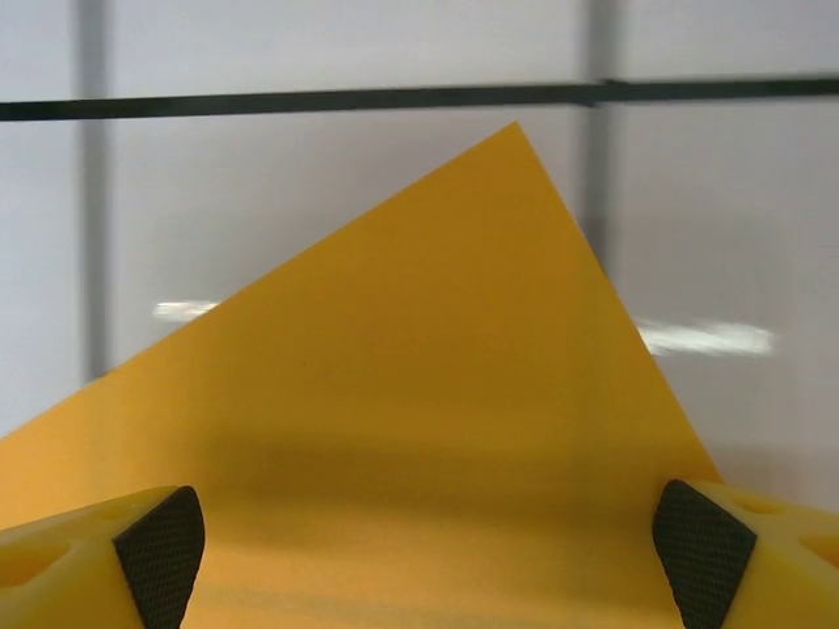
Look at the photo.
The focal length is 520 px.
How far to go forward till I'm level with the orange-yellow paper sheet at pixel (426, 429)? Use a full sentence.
Projected onto the approach axis, the distance from the fingertips to the orange-yellow paper sheet at pixel (426, 429) comes to 1.2 centimeters.

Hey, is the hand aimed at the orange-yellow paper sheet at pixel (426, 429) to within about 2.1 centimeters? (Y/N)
Y

